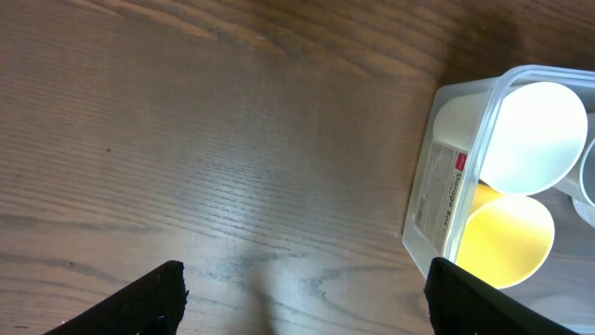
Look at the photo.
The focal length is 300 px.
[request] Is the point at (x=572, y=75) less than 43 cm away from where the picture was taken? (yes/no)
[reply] yes
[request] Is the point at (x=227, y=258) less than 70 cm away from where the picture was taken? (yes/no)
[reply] yes
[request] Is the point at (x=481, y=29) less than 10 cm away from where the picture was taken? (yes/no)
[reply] no
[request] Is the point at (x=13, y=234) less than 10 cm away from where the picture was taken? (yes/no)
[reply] no
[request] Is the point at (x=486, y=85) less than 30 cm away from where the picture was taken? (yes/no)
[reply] yes
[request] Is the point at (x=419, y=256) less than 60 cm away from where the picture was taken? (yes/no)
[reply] yes
